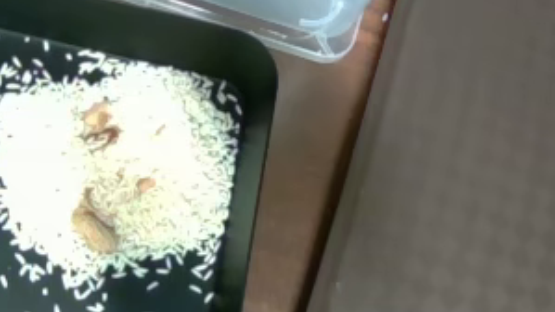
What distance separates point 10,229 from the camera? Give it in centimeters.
29.0cm
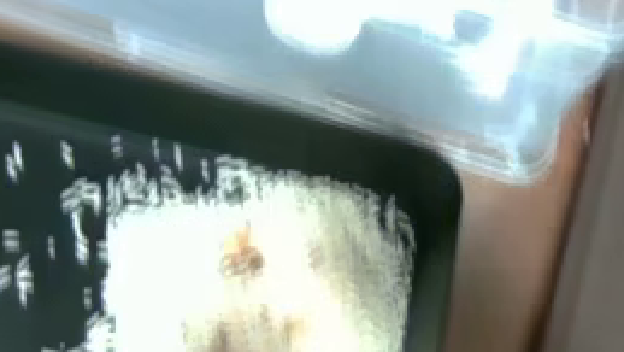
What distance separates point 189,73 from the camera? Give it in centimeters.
37.6cm
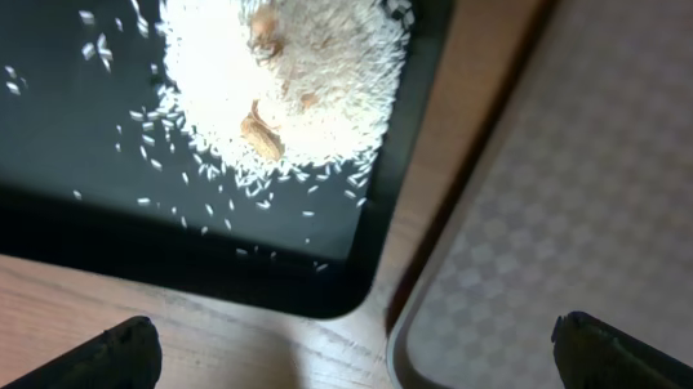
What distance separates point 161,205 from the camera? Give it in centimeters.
24.0cm
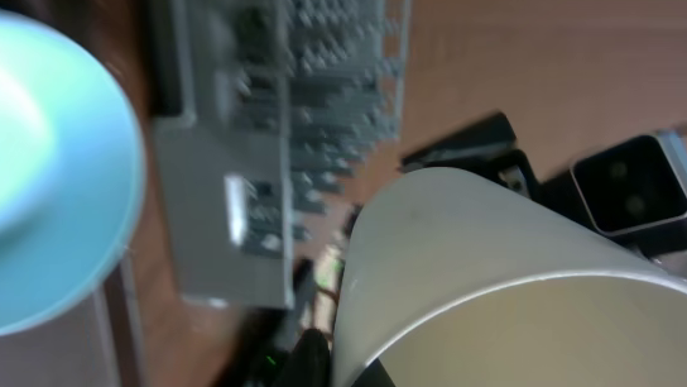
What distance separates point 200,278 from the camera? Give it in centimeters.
33.0cm
